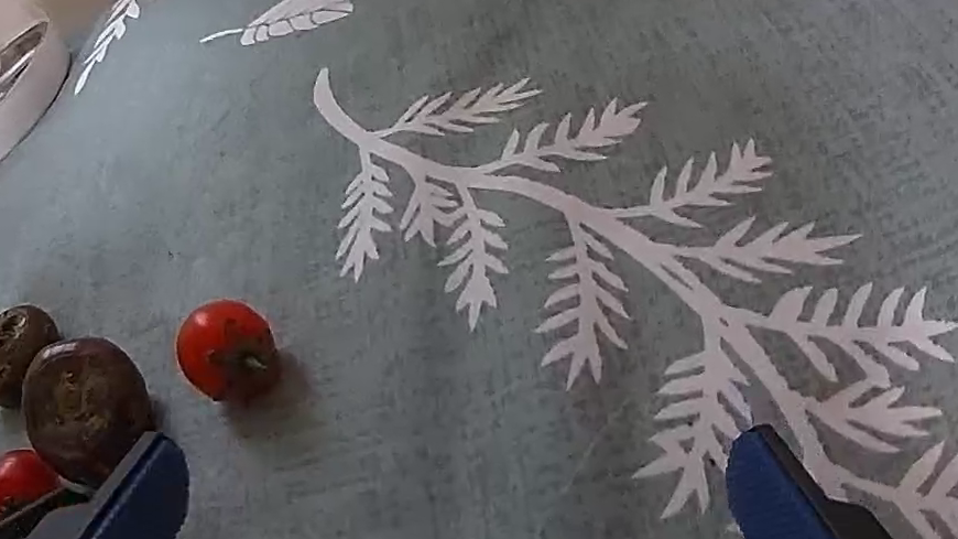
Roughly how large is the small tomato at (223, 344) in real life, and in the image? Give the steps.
True size ≈ 2.8 cm
Endpoints: (209, 302), (243, 402)
Size in pixels = √((243 - 209)² + (402 - 302)²) = 106 px
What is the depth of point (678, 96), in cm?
18.6
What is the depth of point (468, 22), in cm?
24.7
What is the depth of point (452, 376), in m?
0.156
